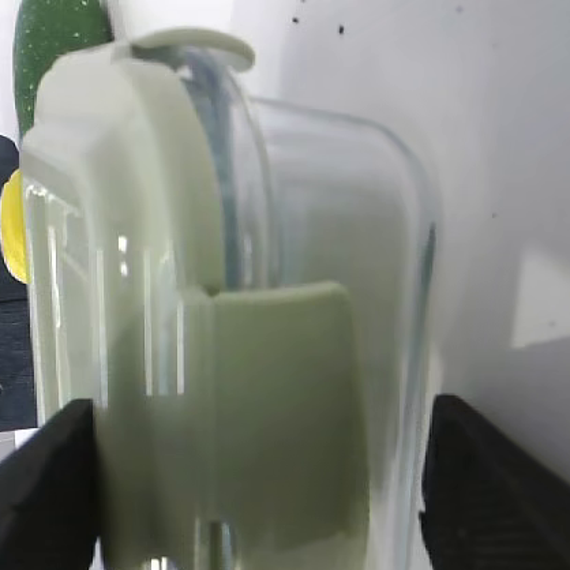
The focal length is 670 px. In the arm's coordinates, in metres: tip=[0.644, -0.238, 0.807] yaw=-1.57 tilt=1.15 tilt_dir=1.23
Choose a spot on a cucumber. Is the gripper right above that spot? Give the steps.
Cucumber: at (52, 27)
Spot straight below the gripper: (400, 419)
Error right in the picture ≈ -0.189 m
Error up in the picture ≈ 0.118 m
Picture right, in the arm's axes = (cos(yaw), sin(yaw)) = (cos(-1.57), sin(-1.57)) = (0.001, -1.000)
Picture up, in the arm's axes = (-sin(yaw), cos(yaw)) = (1.000, 0.001)
Move = error right · picture right + error up · picture up = -0.189 · (0.001, -1.000) + 0.118 · (1.000, 0.001) = (0.118, 0.189) m
New position = tip + move = (0.644, -0.238) + (0.118, 0.189) = (0.762, -0.049) m
Distance to move = √(0.118² + 0.189²) = 0.223 m
Lined up (within 0.02 m)? 0.223 ≥ 0.02, so no
